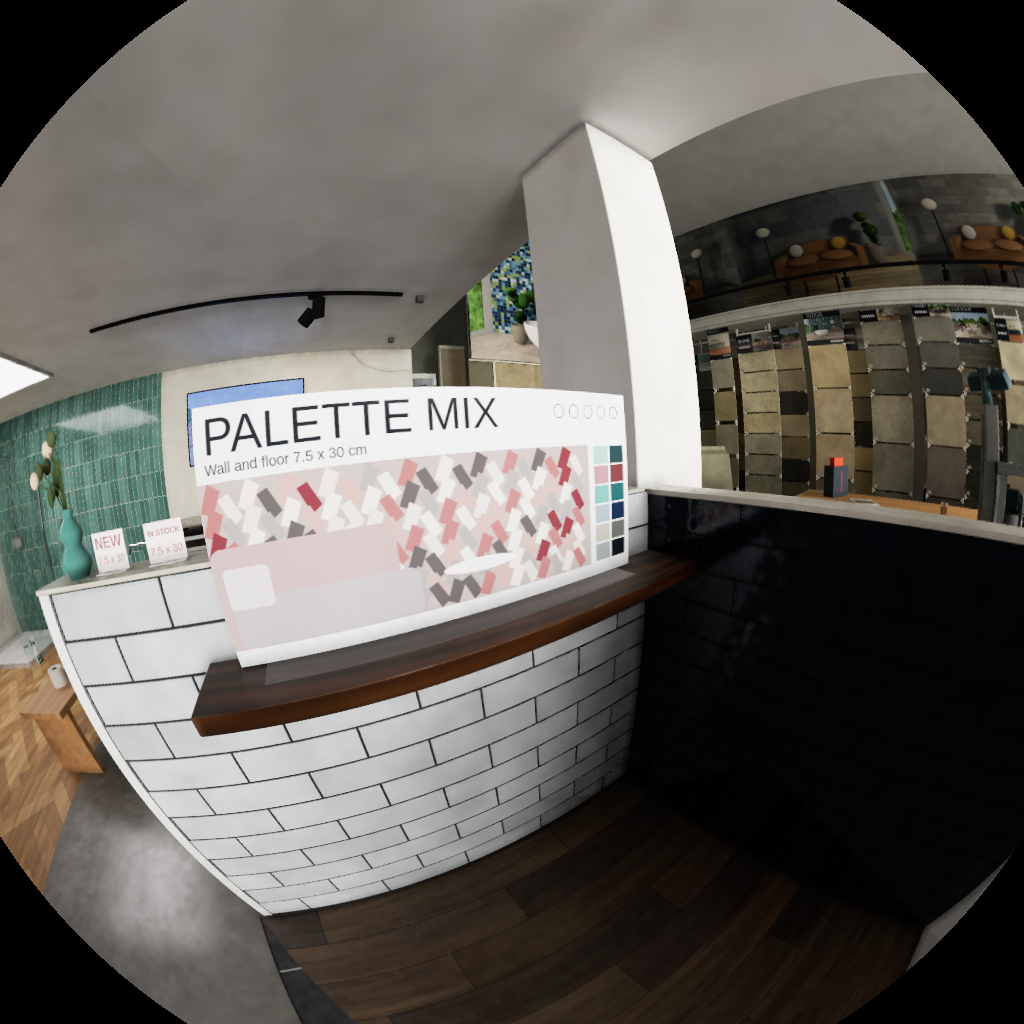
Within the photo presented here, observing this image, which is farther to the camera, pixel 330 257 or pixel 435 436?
pixel 330 257

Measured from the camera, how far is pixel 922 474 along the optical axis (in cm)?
254.6

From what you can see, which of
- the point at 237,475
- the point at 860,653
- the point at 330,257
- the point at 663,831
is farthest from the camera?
the point at 330,257

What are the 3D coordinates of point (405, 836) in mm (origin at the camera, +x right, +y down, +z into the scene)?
(-299, 912, 709)

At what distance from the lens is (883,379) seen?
262.5 cm

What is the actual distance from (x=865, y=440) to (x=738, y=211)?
3.829 m

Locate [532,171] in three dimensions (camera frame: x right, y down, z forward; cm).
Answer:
(8.8, -145.8, 108.1)

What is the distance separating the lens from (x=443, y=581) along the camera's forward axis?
2.142ft

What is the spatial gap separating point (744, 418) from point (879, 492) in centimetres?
232.7

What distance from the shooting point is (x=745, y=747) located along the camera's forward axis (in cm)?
75.2

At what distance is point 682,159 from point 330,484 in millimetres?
5336

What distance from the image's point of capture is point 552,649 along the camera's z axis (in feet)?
2.898

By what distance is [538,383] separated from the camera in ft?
15.293

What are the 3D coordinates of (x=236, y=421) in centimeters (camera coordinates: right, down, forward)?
(-42.0, -13.8, 43.5)

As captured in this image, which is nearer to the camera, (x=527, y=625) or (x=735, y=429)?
(x=527, y=625)

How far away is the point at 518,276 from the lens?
425.6 cm

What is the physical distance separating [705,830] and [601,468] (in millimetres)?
1348

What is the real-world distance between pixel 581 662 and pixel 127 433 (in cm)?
453.9

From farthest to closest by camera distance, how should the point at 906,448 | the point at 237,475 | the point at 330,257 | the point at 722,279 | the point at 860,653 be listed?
1. the point at 722,279
2. the point at 906,448
3. the point at 330,257
4. the point at 860,653
5. the point at 237,475

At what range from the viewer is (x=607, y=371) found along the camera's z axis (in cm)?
103.5

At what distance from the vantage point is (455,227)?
1.546 metres

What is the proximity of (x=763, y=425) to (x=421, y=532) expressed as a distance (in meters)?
5.488

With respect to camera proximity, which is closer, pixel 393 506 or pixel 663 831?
pixel 393 506
